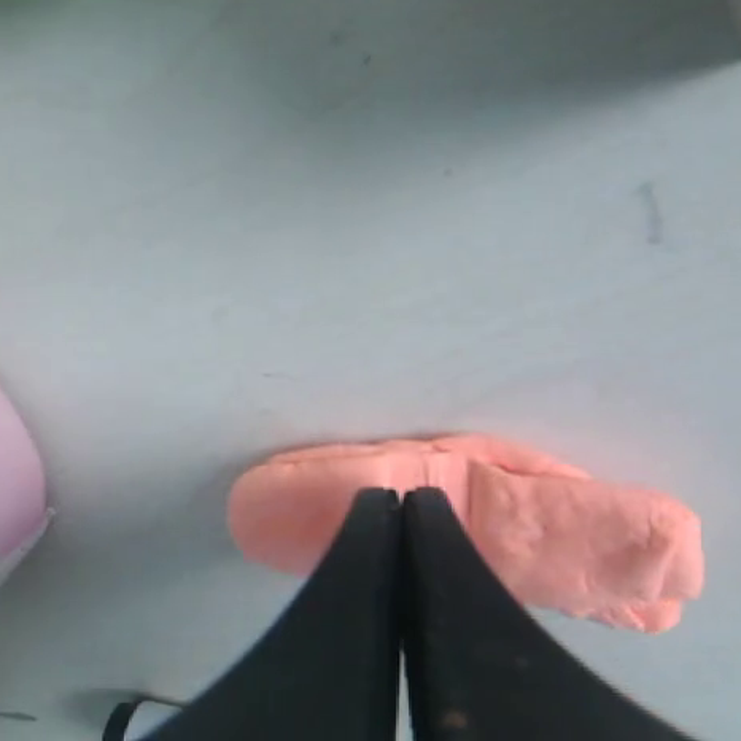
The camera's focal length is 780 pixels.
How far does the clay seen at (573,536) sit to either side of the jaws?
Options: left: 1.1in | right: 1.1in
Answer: right: 1.1in
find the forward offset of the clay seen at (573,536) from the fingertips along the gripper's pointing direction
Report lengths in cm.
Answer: 0.5cm
